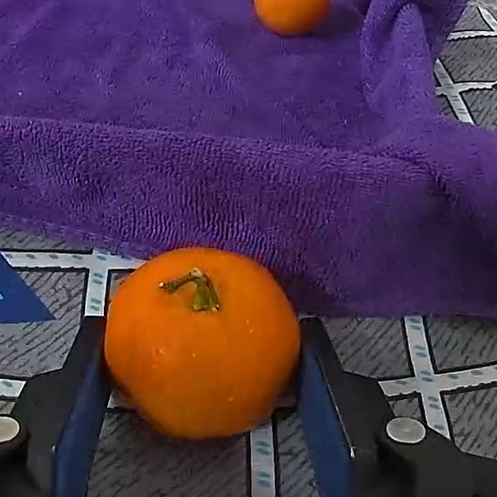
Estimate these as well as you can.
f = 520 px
### What width must the gripper clear to close on the stemmed orange at pixel (202, 343)?
~0.040 m

### So how far away from us is the purple towel at pixel (108, 63) in this picture?
~0.195 m

### Camera distance of the stemmed orange at pixel (202, 343)?
~0.094 m

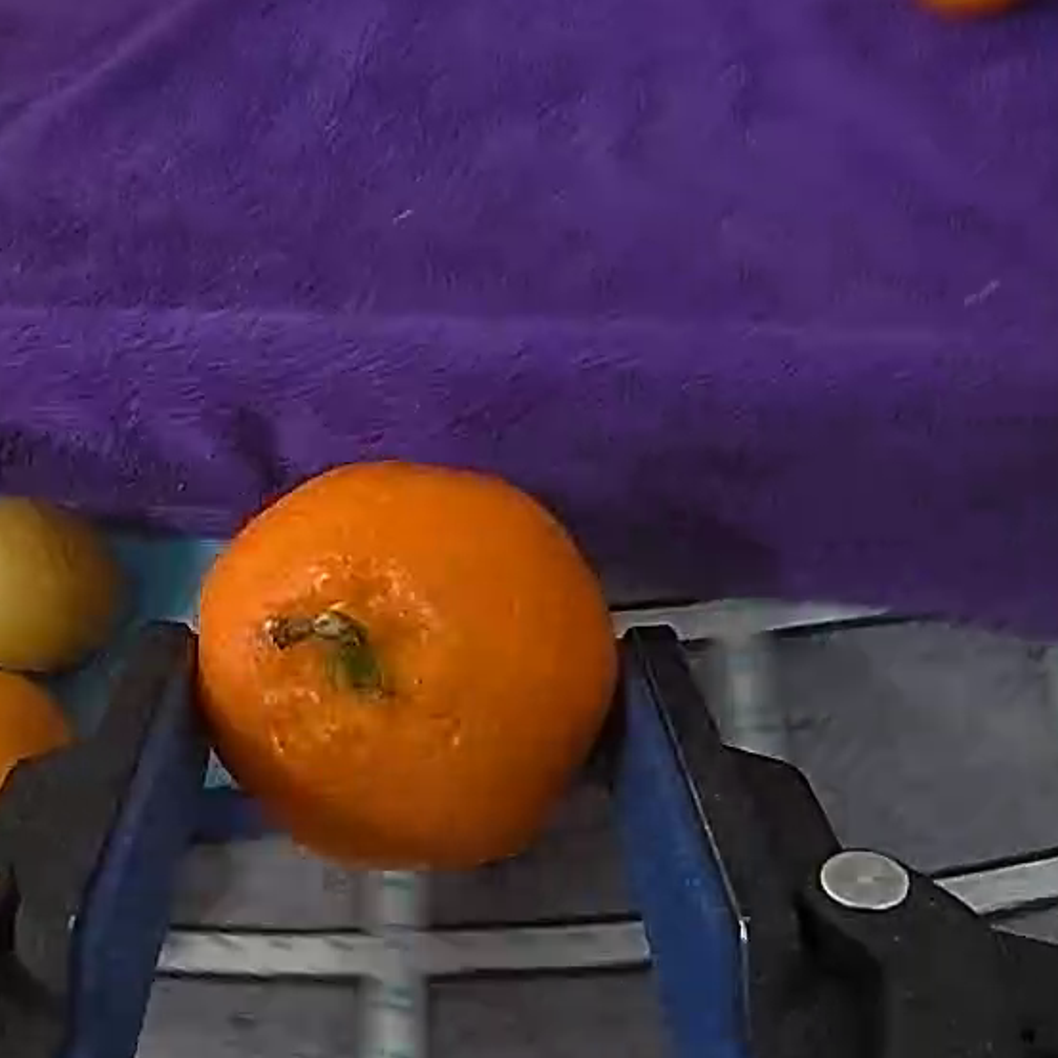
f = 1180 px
### What width must the gripper clear to close on the large orange at pixel (409, 663)?
~0.039 m

### So how far away from us is the purple towel at pixel (577, 167) in this picture?
~0.184 m

### Camera distance of the large orange at pixel (409, 663)?
~0.099 m

